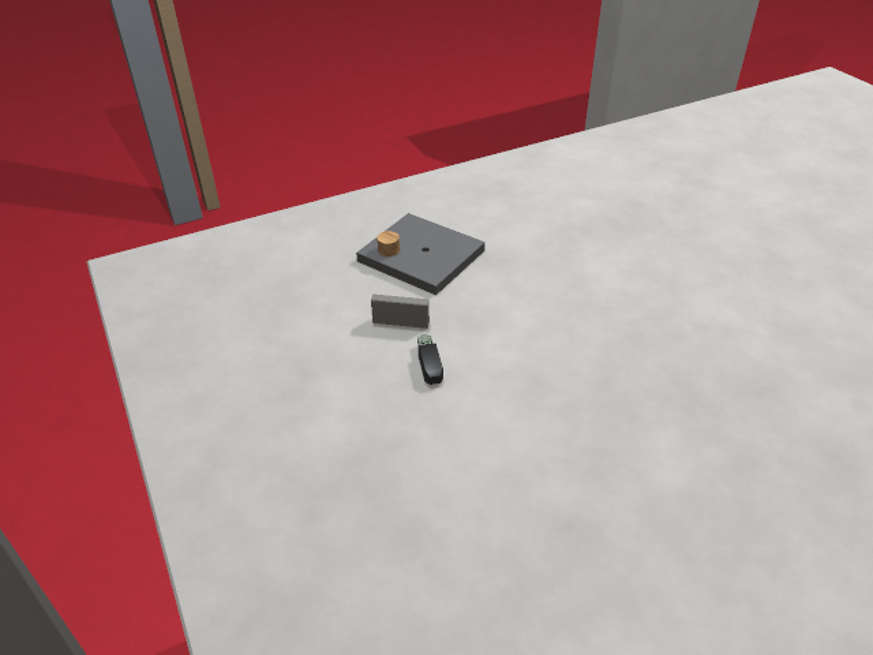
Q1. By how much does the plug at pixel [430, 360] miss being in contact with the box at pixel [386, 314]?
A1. 2 centimetres.

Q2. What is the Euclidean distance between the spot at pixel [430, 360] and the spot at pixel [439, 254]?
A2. 16 centimetres.

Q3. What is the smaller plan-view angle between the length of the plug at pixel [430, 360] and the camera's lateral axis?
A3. 79 deg.

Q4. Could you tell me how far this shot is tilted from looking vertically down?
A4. 49 deg.

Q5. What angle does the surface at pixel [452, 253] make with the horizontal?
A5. 0 deg.

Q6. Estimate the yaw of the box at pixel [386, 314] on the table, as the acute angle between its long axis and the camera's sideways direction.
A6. 9 deg.

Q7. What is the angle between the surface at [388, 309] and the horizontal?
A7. 89 deg.

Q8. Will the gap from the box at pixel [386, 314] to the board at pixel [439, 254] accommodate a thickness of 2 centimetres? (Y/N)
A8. Y.

